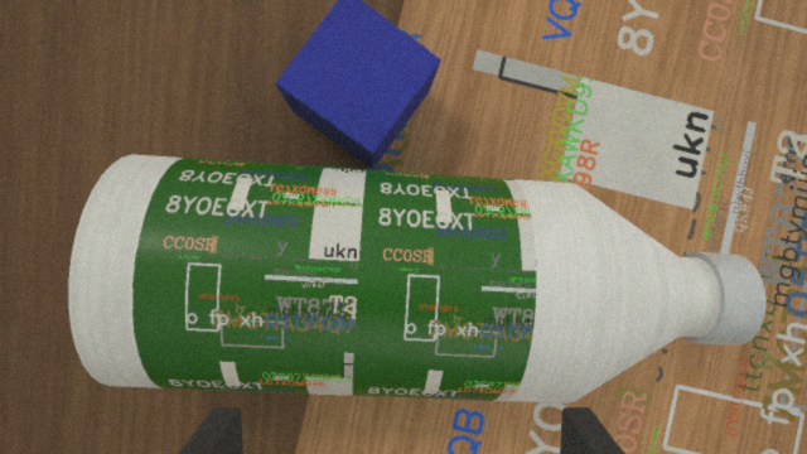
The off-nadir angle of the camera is 4 degrees.
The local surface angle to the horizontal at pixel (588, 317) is 7 degrees.
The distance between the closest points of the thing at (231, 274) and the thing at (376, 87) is 0.5 centimeters.
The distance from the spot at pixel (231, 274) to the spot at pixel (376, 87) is 7.4 centimeters.
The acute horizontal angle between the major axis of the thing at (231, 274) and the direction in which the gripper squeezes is 3 degrees.
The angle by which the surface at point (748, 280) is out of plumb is 62 degrees.
